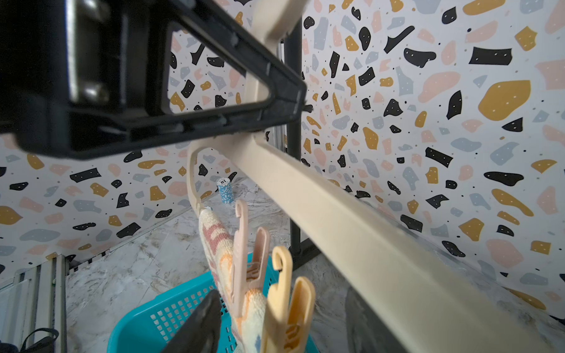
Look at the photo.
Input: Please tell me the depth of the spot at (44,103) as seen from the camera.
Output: around 57 mm
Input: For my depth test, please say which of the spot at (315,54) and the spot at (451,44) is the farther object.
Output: the spot at (315,54)
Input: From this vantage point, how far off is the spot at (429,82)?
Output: around 427 mm
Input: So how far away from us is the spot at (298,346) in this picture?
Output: around 92 mm
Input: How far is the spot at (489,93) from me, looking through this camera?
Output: around 368 mm
